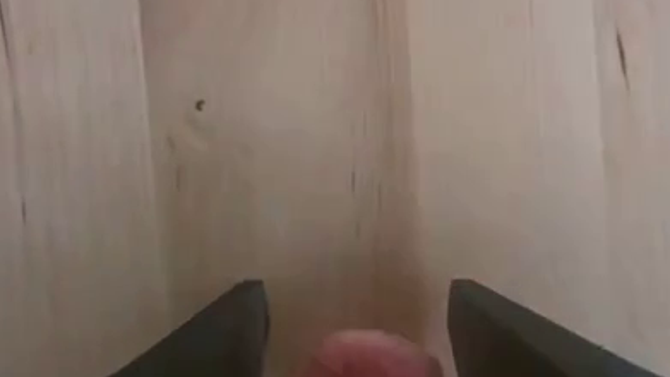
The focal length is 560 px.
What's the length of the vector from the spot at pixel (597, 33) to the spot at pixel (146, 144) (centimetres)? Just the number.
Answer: 9.0
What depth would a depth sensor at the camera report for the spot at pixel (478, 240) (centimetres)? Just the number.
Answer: 11.1
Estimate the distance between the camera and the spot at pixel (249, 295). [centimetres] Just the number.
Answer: 9.5
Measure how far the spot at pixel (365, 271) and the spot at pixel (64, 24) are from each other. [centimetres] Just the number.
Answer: 7.2
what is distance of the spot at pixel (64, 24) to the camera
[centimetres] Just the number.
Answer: 9.9
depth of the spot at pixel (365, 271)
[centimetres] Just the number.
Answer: 10.8
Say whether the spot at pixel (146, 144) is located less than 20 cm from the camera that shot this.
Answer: Yes
